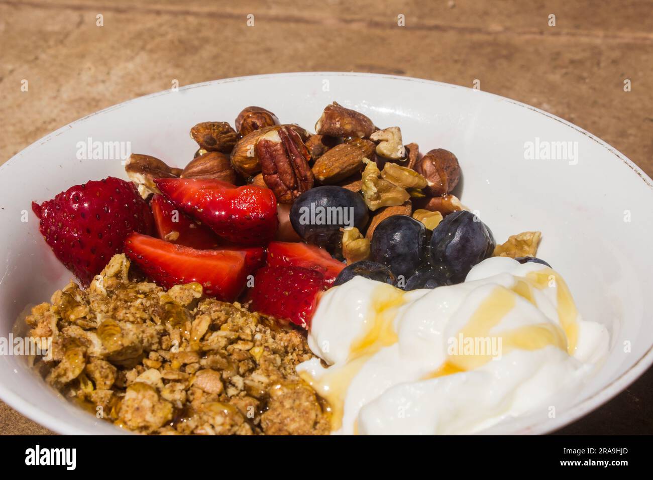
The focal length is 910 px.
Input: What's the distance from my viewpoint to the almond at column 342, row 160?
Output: Approx. 261 millimetres.
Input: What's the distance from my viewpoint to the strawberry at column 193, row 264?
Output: Approx. 242 millimetres.
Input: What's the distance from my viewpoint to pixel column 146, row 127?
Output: Approx. 285 millimetres.
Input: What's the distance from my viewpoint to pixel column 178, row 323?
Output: Approx. 223 millimetres.
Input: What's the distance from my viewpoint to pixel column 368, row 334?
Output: Approx. 223 millimetres.
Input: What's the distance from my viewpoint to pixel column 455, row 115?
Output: Approx. 283 millimetres.
